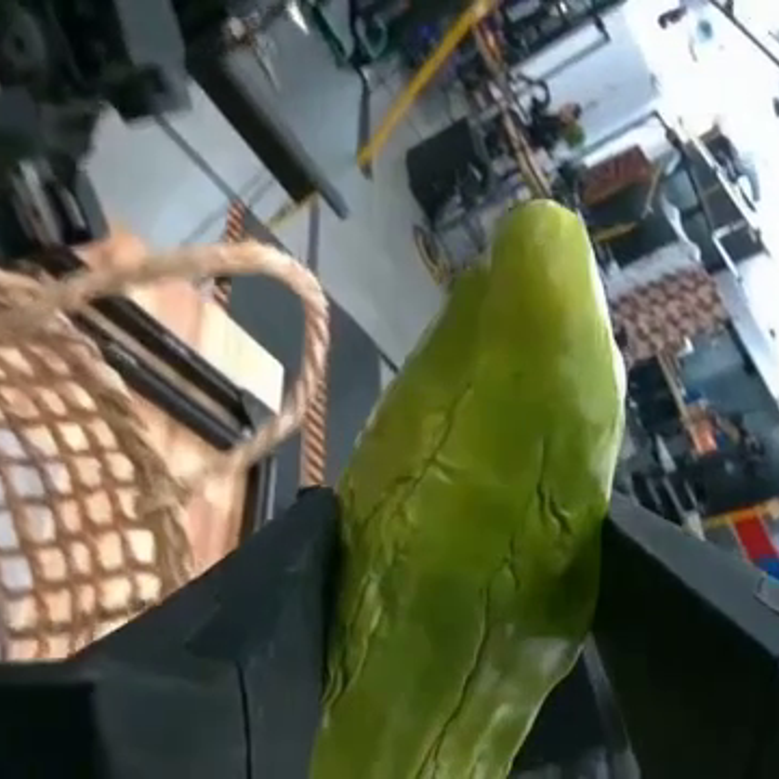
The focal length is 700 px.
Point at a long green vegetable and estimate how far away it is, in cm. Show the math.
Position in the image: (474, 490)
Endpoints: (346, 477), (602, 516)
Apparent size = sqrt((602 - 346)**2 + (516 - 477)**2) = 259 px
True size ~ 3.5 cm
Distance from the camera = focal length * true size / apparent size = 700 * 3.5 / 259 = 9.5 cm
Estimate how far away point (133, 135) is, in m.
2.335
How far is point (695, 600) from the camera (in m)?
0.071
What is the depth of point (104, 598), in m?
0.368
